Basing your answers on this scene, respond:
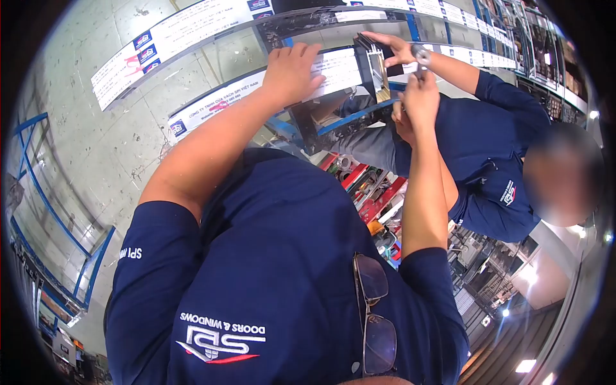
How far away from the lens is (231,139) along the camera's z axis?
0.25 m

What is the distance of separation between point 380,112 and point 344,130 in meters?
0.16

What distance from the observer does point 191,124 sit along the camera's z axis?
333mm

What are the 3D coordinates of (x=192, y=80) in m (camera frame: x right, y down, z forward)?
(-0.682, -0.692, 0.881)

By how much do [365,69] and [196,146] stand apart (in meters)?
0.42

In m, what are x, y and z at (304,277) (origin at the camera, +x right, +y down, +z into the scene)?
(-0.002, 0.078, 0.178)

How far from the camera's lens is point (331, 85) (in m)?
0.41

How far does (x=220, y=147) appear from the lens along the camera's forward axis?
9.43 inches

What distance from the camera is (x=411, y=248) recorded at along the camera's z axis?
32.7 centimetres

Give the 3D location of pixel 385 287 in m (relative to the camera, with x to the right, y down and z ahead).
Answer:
(0.079, 0.091, 0.171)

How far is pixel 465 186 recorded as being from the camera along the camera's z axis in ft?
1.50

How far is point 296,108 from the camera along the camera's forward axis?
0.48m

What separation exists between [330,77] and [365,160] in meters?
0.57

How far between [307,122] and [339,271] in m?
0.41

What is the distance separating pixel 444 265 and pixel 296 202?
10.89 inches

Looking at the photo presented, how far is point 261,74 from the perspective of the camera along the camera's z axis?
345 mm

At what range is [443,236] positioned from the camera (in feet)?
1.02
